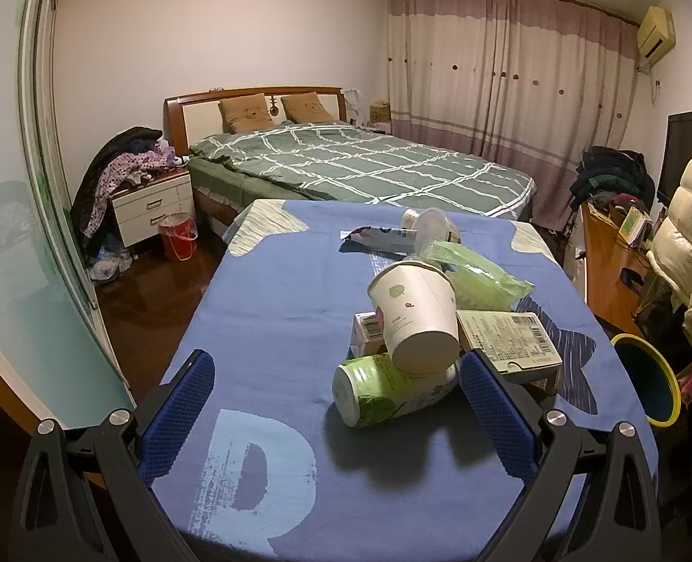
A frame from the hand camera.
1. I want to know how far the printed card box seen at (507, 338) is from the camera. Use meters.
0.247 meters
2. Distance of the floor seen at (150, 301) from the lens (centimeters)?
141.4 centimeters
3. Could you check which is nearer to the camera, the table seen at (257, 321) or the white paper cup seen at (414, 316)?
The white paper cup
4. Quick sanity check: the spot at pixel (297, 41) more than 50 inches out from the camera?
Yes
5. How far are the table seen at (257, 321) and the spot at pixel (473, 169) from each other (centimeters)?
189.7 centimeters
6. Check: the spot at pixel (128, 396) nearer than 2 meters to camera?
Yes
